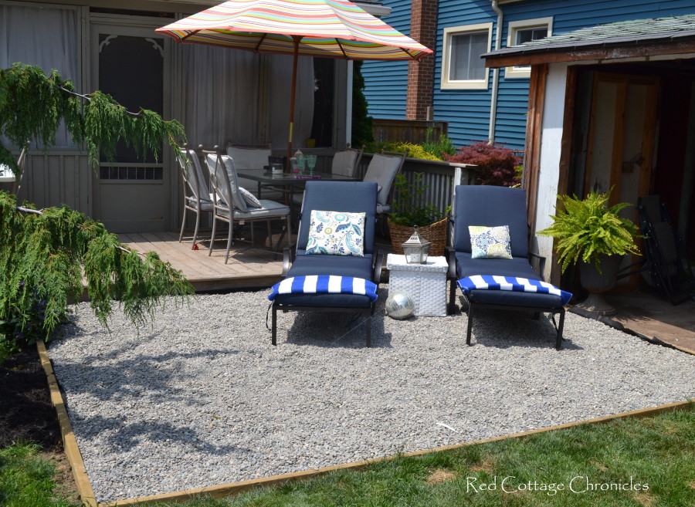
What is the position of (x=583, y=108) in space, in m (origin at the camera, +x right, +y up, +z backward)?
(2.09, 1.29, -6.75)

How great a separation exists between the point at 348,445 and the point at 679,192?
5.97 m

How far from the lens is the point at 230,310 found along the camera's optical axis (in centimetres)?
628

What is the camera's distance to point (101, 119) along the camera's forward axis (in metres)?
3.57

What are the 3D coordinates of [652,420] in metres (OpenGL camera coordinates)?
(1.72, -0.94, -4.29)

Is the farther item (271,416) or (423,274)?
(423,274)

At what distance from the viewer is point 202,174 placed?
26.8ft

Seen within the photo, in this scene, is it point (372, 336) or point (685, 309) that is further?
point (685, 309)

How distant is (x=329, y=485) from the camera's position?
3381 mm

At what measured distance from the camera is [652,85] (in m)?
7.20

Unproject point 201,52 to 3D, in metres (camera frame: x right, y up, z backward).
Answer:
(-1.66, 2.27, -8.60)

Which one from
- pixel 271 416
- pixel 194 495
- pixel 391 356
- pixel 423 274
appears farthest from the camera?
pixel 423 274

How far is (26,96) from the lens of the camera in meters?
3.44

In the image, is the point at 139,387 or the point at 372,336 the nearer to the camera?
the point at 139,387

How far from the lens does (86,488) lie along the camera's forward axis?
10.6 feet

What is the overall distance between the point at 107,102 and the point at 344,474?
207cm

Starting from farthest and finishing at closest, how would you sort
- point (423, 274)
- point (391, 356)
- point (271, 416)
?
point (423, 274) → point (391, 356) → point (271, 416)

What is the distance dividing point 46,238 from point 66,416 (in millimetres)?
1125

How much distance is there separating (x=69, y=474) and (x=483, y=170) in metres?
6.95

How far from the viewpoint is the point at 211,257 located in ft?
24.6

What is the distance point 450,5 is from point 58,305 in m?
12.6

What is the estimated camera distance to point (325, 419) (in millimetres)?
4160

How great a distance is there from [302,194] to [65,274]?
5598mm
